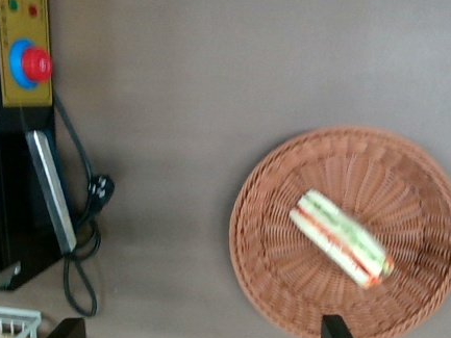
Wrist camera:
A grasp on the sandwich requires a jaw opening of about 5.1 centimetres.
